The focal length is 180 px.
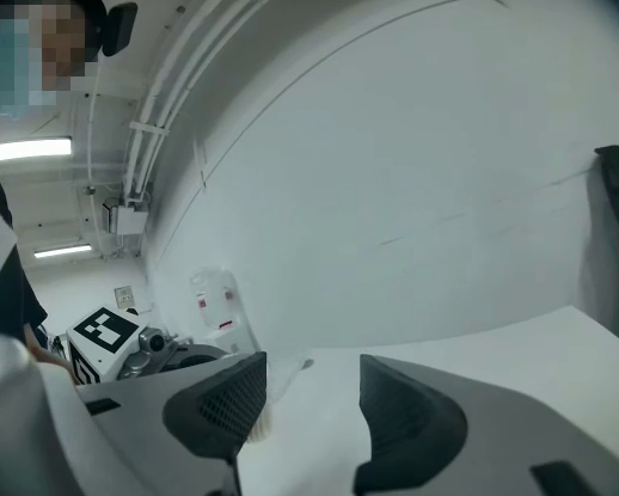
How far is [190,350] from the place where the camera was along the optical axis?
0.175 m

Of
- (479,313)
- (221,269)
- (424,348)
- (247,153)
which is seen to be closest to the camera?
(424,348)

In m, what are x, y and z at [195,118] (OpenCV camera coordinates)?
(-1.278, -1.469, 1.642)

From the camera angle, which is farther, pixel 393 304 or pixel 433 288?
pixel 393 304

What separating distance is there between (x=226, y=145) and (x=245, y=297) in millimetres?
1182

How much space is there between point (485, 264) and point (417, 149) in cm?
49.3

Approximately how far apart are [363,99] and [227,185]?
1055 millimetres

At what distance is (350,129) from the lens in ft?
2.425

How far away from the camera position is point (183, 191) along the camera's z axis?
1.789 m

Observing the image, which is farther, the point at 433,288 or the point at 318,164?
the point at 318,164

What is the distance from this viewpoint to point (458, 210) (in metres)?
0.529

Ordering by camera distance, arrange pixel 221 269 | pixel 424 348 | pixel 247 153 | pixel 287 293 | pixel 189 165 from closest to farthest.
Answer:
pixel 424 348
pixel 287 293
pixel 247 153
pixel 221 269
pixel 189 165

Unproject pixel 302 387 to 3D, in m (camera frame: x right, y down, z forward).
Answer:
(-0.021, 0.370, 0.400)

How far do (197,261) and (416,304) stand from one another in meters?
1.856

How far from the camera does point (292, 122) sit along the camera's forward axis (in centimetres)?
91.8

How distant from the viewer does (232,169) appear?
48.85 inches

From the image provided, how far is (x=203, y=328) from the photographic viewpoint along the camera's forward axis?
1788mm

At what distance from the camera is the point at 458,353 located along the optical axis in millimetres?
296

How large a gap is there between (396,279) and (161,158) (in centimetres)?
341.7

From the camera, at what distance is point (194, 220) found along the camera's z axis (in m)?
1.640

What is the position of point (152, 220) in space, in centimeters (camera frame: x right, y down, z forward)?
(-283.6, -55.1, 270.9)

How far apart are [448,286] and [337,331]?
54.5cm

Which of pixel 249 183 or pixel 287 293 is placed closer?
pixel 287 293
